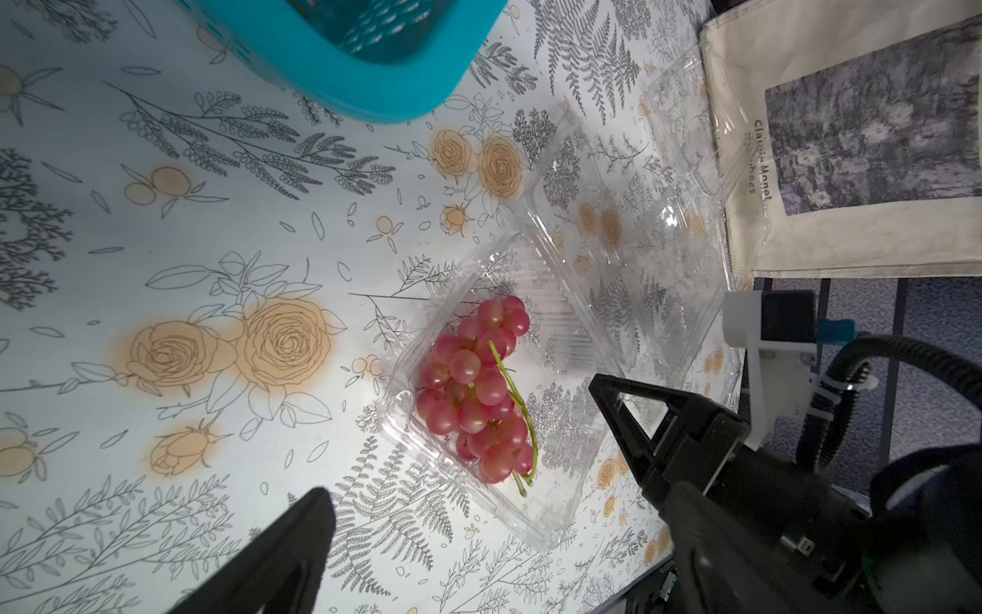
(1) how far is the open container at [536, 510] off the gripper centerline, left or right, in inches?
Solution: 1.4 inches to the right.
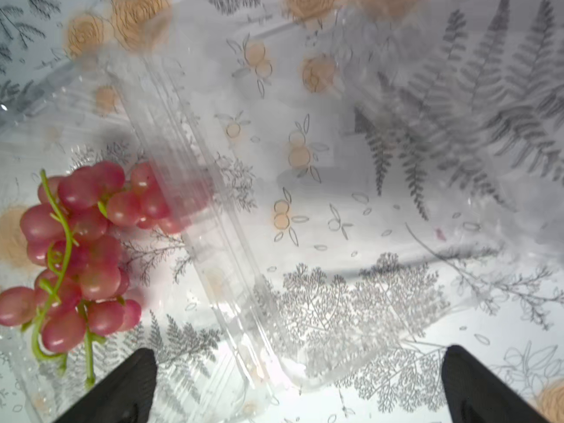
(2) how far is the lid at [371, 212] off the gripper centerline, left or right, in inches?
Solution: 1.7 inches to the right.
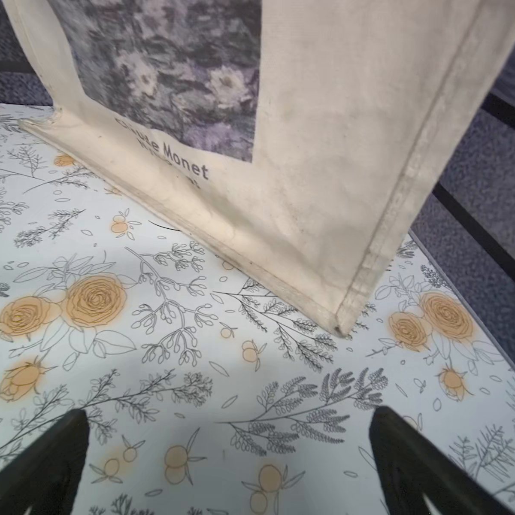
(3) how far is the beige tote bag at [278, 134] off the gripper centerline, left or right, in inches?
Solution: 1.2 inches to the right.
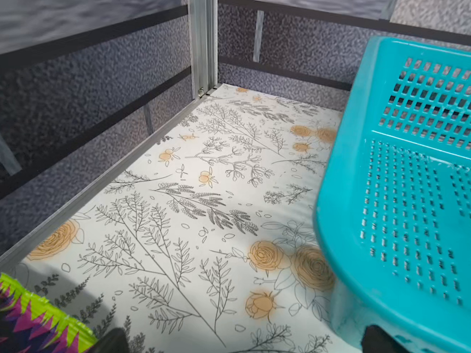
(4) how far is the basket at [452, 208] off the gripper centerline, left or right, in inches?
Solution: 8.4 inches to the right.
